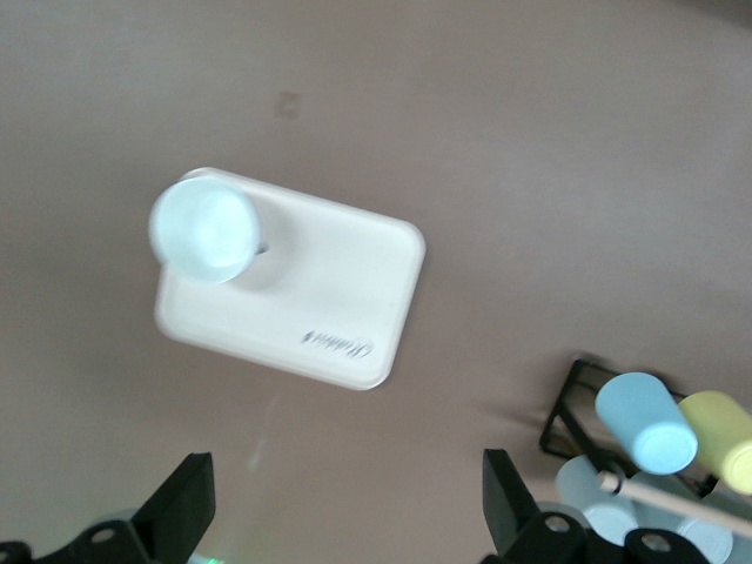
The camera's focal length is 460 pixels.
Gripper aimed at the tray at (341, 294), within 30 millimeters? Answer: Nope
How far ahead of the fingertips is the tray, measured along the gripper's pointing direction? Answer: ~411 millimeters
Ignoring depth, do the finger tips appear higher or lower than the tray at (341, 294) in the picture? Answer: Lower
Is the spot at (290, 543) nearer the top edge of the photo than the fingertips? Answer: Nope
